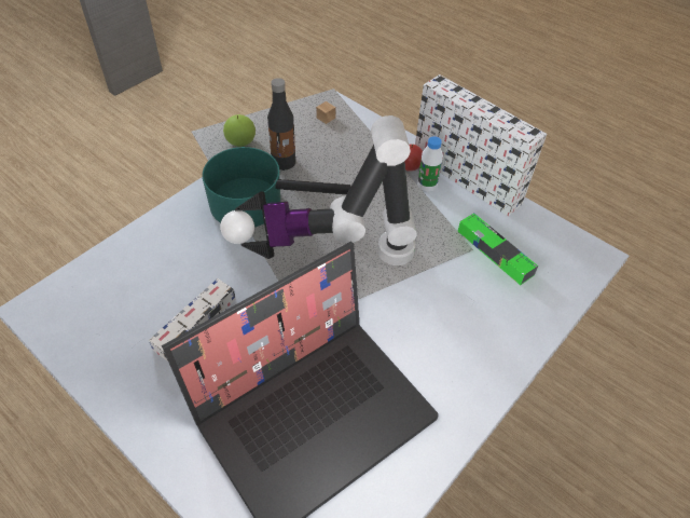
1. How far is the box at pixel [194, 314] to the bottle at pixel [281, 127] in metres? A rough figure will do.
0.5
2. whats closer to the camera the box at pixel [194, 314] or the bottle at pixel [281, 127]
box
3. By how much does the camera's distance to the spot at pixel [656, 407] exceed its distance to the laptop at pixel [297, 391] in metres? A rough figure will do.
0.8
